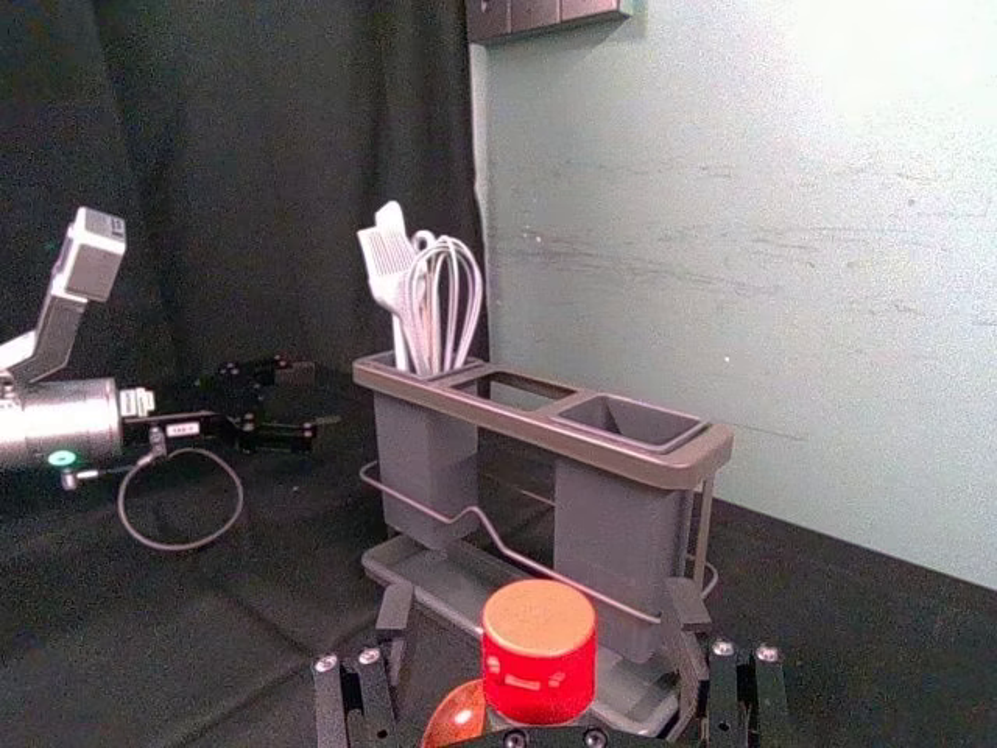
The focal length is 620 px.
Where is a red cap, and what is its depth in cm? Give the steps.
Pixel: (536, 652)
Edge pixels: (482, 652), (597, 652)
Span in pixels = 597 - 482 = 115 px
Physical span ≈ 2.8 cm
Distance from the camera = focal length · physical span / span in pixels = 620 · 2.8 / 115 = 15.1 cm
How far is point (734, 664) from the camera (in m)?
0.132
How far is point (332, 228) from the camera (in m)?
0.927
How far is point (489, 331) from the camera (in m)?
1.083
